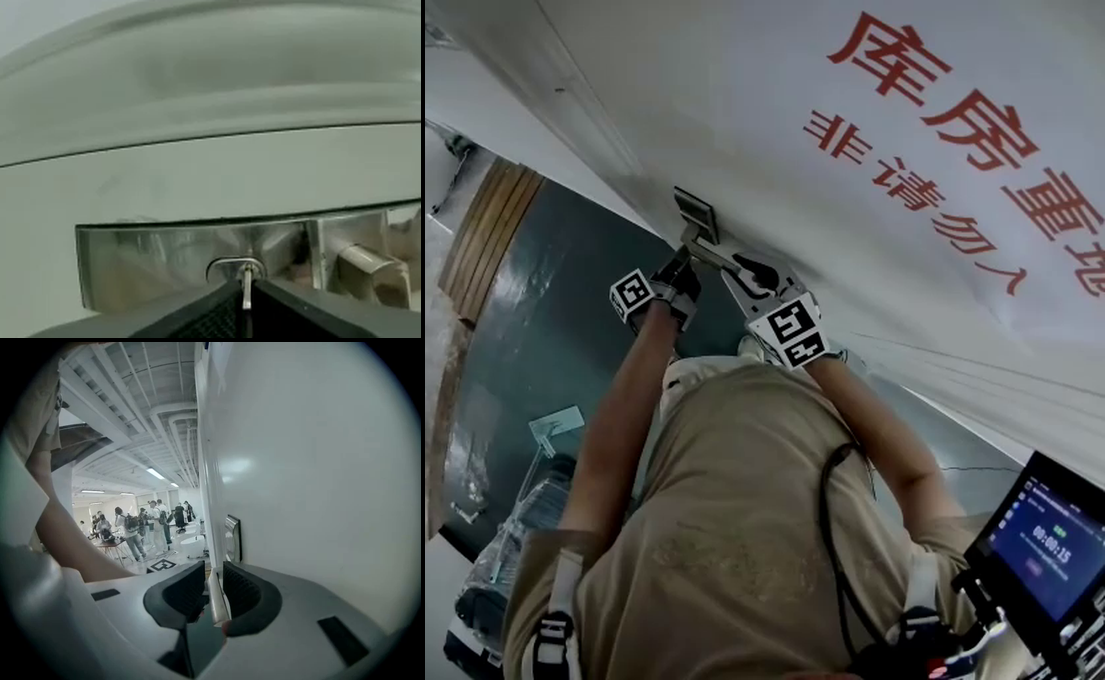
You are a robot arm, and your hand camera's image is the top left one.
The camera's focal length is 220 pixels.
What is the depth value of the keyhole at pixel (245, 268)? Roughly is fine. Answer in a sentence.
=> The keyhole at pixel (245, 268) lies at roughly 140 millimetres from the camera.
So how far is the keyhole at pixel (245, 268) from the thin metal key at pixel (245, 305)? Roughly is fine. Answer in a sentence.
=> The distance from the keyhole at pixel (245, 268) to the thin metal key at pixel (245, 305) is 43 millimetres.
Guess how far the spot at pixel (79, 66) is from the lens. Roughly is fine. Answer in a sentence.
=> The spot at pixel (79, 66) lies at roughly 170 millimetres from the camera.
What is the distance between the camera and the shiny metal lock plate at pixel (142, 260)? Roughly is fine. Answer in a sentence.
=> Looking through the camera, the shiny metal lock plate at pixel (142, 260) is about 152 millimetres away.
